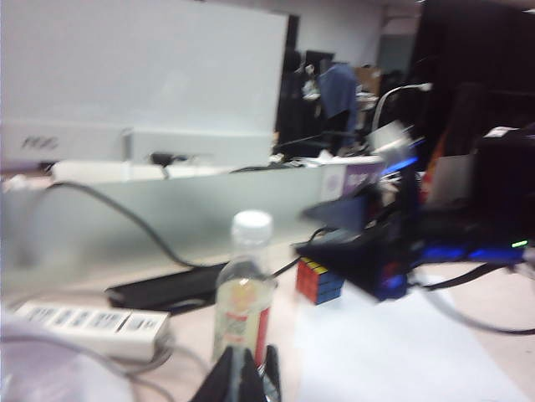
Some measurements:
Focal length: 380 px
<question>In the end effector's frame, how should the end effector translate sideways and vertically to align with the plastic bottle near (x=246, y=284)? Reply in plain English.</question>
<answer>The gripper should go 2.3 centimetres to the left and 18.6 centimetres down.</answer>
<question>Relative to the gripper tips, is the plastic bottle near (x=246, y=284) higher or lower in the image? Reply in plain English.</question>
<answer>In the image, the plastic bottle near (x=246, y=284) appears higher than the gripper tips.</answer>
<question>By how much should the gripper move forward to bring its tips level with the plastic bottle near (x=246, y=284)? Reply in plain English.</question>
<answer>The plastic bottle near (x=246, y=284) is 23.8 centimetres ahead.</answer>
